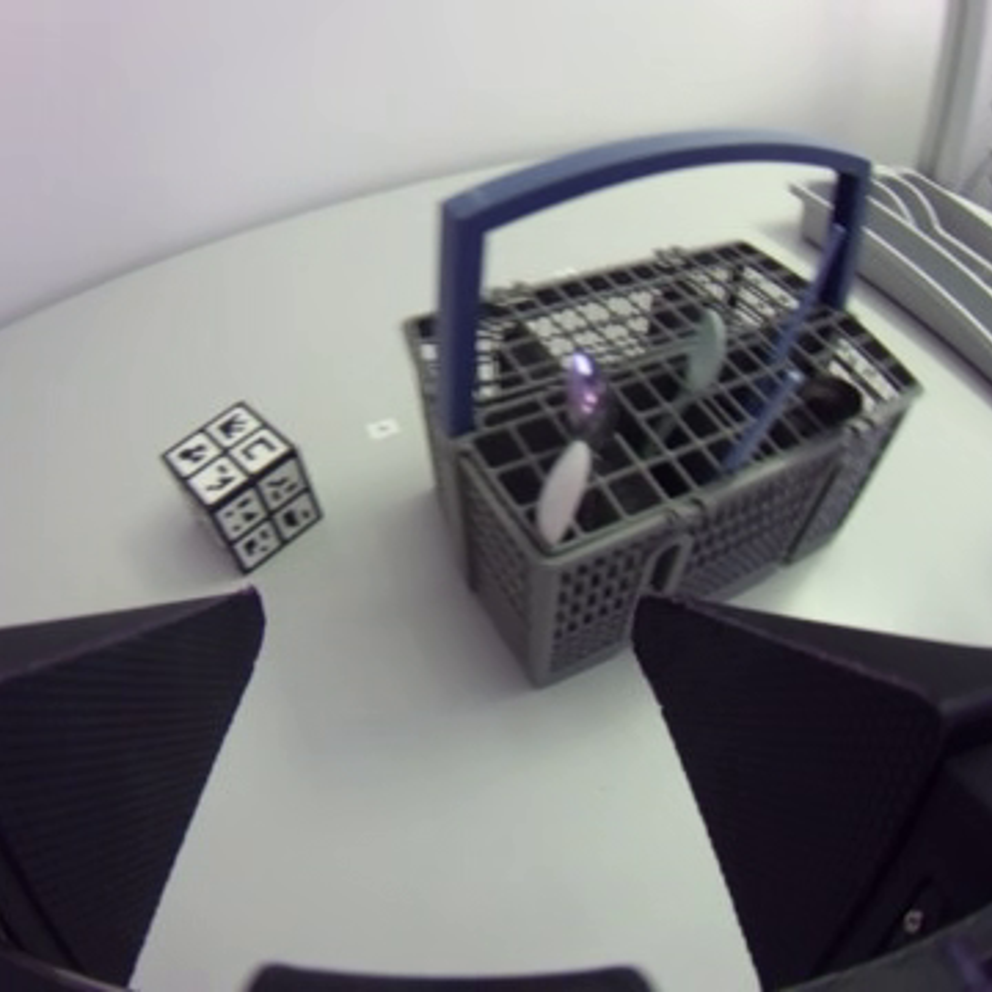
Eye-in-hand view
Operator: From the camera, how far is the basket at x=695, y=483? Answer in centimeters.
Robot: That's 22.2 cm.
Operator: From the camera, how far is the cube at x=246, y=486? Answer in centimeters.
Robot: That's 30.8 cm.
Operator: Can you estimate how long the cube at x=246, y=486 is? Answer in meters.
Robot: 0.081 m end to end.
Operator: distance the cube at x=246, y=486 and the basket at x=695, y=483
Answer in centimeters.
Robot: ~21.4 cm
